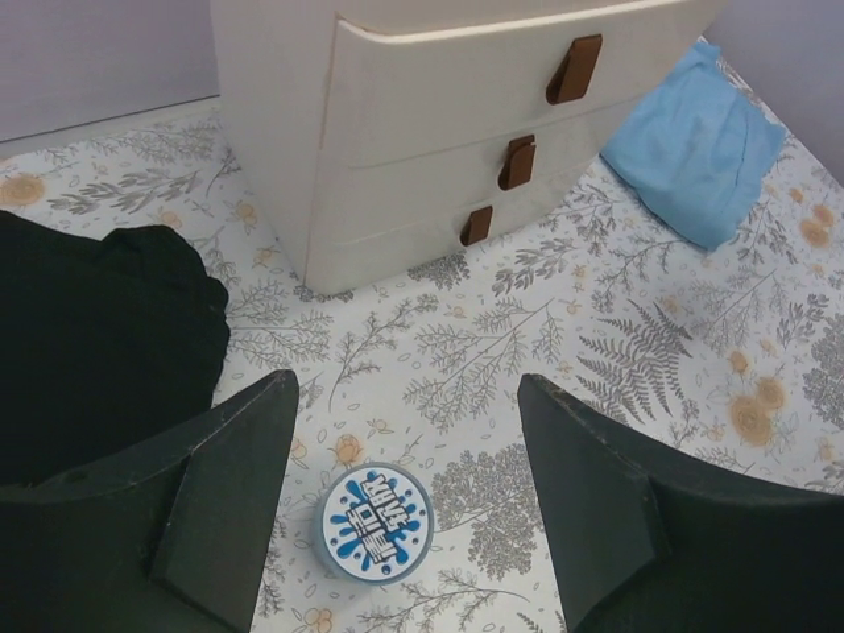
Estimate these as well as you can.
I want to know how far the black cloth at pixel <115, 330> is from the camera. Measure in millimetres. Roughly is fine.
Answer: 331 mm
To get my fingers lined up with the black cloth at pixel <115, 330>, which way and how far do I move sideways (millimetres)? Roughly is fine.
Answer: Left: 190 mm
